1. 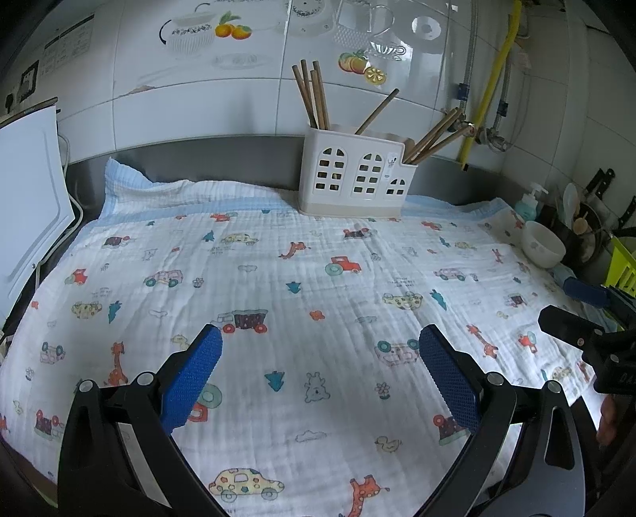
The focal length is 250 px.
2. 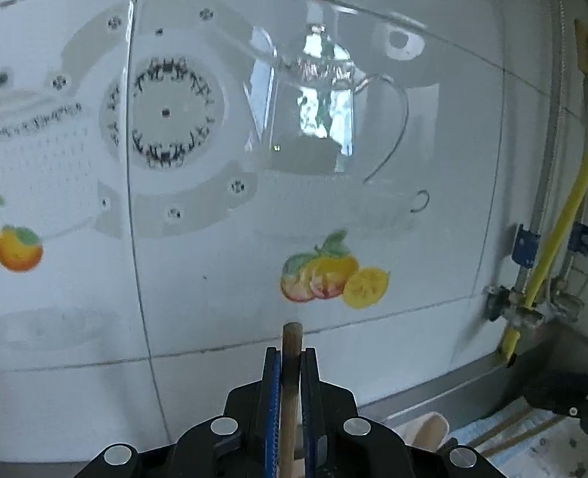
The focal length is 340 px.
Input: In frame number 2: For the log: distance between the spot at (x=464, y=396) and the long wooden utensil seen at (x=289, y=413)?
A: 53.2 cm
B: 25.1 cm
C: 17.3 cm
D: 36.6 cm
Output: D
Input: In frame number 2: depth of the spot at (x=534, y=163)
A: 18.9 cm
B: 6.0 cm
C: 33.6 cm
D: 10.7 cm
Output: C
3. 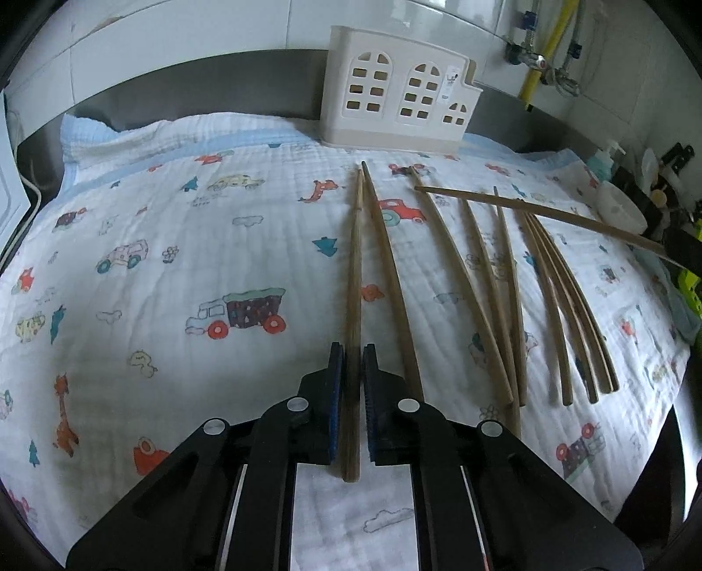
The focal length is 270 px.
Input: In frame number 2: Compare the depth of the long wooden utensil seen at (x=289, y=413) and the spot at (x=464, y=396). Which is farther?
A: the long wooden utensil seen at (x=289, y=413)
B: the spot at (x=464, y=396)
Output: B
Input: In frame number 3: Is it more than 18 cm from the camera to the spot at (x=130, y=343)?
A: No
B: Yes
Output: A
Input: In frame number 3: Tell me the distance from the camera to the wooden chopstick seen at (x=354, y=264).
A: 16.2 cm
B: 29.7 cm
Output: A
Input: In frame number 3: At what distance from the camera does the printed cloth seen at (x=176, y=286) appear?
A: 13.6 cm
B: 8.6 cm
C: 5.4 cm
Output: A
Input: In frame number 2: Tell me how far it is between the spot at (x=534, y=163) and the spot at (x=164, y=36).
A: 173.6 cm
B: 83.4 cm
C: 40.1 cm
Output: C
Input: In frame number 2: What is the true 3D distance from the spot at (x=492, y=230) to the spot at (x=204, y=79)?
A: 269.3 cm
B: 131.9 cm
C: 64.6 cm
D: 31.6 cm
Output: D
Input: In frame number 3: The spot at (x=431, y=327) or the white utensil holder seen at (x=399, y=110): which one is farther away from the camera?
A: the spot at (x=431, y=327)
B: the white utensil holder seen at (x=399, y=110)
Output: B
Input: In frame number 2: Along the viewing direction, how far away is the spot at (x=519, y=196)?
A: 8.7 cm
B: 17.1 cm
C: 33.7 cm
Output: C
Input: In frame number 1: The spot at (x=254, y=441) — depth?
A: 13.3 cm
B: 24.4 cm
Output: A
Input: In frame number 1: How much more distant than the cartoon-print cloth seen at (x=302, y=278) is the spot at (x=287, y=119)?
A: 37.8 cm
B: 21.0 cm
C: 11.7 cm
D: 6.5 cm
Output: C
